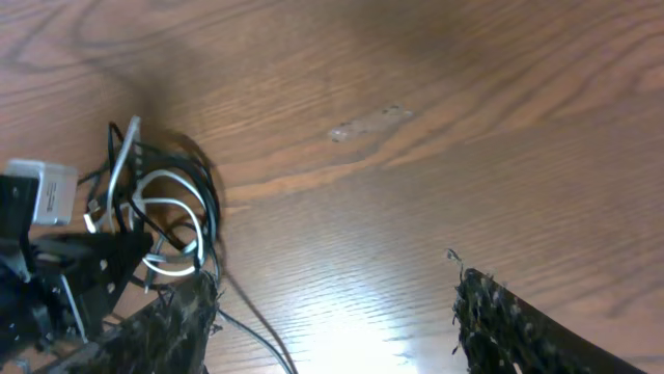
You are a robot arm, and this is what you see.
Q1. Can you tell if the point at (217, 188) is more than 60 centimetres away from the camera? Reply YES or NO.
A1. NO

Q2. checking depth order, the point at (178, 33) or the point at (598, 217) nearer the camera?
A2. the point at (598, 217)

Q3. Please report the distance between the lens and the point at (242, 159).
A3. approx. 34.8 centimetres

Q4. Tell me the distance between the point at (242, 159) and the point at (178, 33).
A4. approx. 15.6 centimetres

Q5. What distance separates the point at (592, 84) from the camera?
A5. approx. 29.1 centimetres

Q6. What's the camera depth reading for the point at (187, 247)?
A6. approx. 35.8 centimetres

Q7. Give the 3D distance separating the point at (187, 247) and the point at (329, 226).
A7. approx. 15.6 centimetres

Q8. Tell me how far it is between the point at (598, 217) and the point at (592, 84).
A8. approx. 11.6 centimetres

